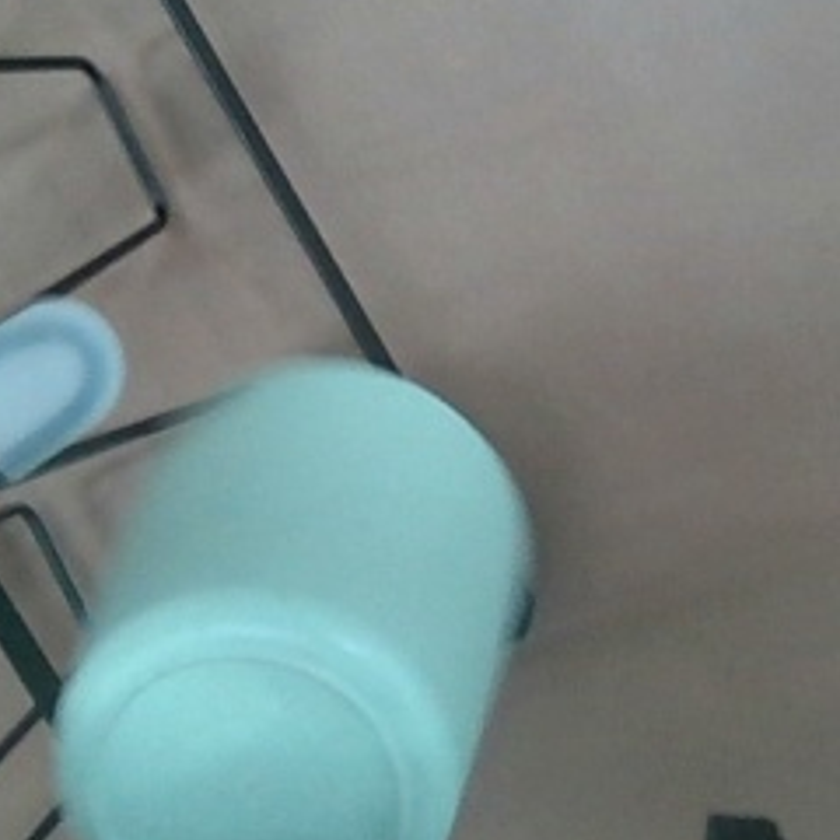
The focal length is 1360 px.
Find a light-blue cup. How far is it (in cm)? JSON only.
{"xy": [302, 628], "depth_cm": 20.5}
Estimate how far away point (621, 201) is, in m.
0.32
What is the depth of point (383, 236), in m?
0.33
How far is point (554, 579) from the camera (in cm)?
34.2
